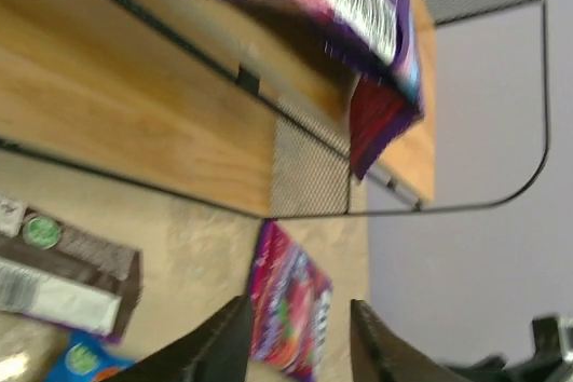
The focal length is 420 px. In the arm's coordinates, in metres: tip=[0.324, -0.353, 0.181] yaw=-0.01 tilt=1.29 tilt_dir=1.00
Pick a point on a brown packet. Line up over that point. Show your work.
Brown packet: pixel (39, 267)
Going straight down, the gripper lands at: (51, 297)
Offset right in the picture ≈ -0.007 m
Offset up in the picture ≈ 0.016 m
Picture right, in the arm's axes = (cos(yaw), sin(yaw)) = (cos(-0.01), sin(-0.01)) = (1.000, -0.010)
Picture up, in the arm's axes = (-sin(yaw), cos(yaw)) = (0.010, 1.000)
Move = offset right · picture right + offset up · picture up = -0.007 · (1.000, -0.010) + 0.016 · (0.010, 1.000) = (-0.007, 0.016) m
Target = tip + move = (0.324, -0.353) + (-0.007, 0.016) = (0.317, -0.337) m
Distance to move = √((-0.007)² + 0.016²) = 0.017 m
Already lined up (within 0.02 m)? 0.017 < 0.02, so yes
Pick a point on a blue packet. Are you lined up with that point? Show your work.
Blue packet: pixel (84, 364)
Going straight down, the gripper lands at: (51, 297)
Offset right in the picture ≈ 0.020 m
Offset up in the picture ≈ -0.037 m
Picture right, in the arm's axes = (cos(yaw), sin(yaw)) = (cos(-0.01), sin(-0.01)) = (1.000, -0.010)
Picture up, in the arm's axes = (-sin(yaw), cos(yaw)) = (0.010, 1.000)
Move = offset right · picture right + offset up · picture up = 0.020 · (1.000, -0.010) + (-0.037) · (0.010, 1.000) = (0.020, -0.037) m
Target = tip + move = (0.324, -0.353) + (0.020, -0.037) = (0.344, -0.390) m
Distance to move = √(0.020² + (-0.037)²) = 0.042 m
Lined up (within 0.02 m)? 0.042 ≥ 0.02, so no
